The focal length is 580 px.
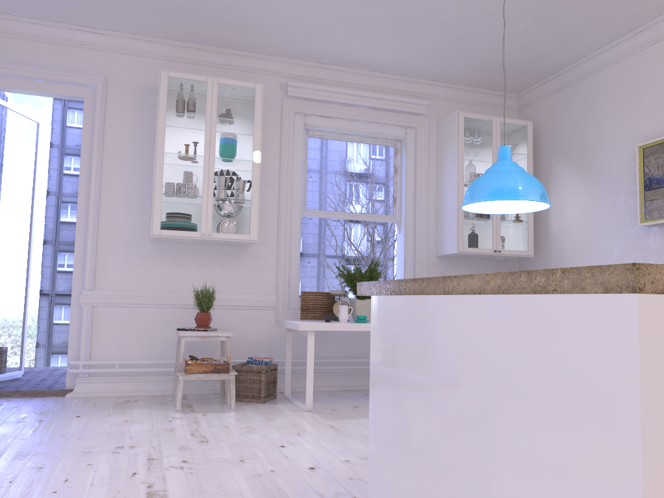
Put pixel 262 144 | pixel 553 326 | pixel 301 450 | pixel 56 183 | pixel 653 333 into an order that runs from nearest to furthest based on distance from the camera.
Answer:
pixel 653 333 → pixel 553 326 → pixel 301 450 → pixel 262 144 → pixel 56 183

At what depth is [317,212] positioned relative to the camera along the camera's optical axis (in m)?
5.33

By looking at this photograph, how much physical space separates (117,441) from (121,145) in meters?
2.54

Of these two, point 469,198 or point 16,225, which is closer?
point 469,198

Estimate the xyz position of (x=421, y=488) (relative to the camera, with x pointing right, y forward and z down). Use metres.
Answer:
(0.22, 1.43, 0.60)

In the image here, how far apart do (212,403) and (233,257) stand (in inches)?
49.6

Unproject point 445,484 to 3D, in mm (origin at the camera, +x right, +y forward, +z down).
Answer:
(261, 1326, 542)

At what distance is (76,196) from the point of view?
25.2 feet

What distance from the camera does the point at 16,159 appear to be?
16.9 feet

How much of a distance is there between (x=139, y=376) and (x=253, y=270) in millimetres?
1261

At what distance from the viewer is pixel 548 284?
1021mm

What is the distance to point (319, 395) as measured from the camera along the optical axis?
4738 millimetres

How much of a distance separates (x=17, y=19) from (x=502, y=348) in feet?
15.7

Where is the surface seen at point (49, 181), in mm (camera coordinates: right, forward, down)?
(-3726, 7587, -894)

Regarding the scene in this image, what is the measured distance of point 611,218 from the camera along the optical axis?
184 inches

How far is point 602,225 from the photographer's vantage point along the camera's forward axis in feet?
15.7

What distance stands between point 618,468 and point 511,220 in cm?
471

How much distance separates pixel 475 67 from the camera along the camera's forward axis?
5248 mm

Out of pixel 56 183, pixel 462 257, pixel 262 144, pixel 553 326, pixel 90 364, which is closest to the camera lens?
pixel 553 326

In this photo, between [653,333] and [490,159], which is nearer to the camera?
[653,333]

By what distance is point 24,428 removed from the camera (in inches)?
132

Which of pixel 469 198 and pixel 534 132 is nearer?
pixel 469 198

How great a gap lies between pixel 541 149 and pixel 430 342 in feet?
15.3
